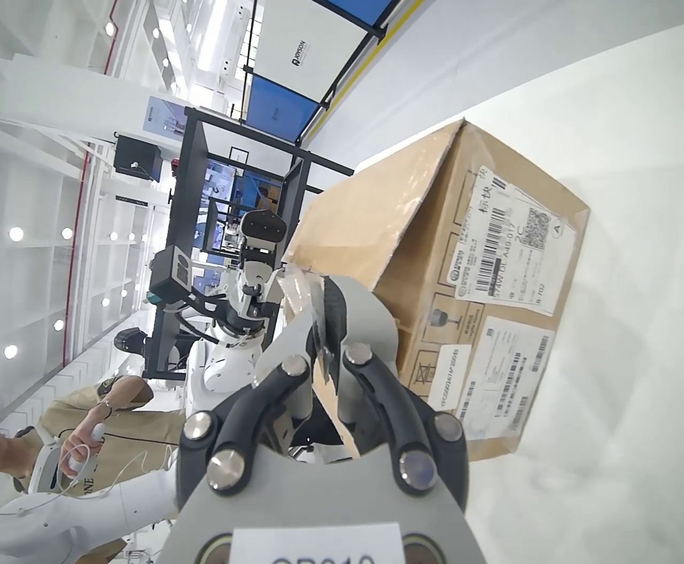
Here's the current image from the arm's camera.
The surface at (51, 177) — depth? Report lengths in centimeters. 328.7
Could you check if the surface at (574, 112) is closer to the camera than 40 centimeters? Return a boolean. True
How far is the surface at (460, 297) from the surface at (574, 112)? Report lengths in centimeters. 23.4
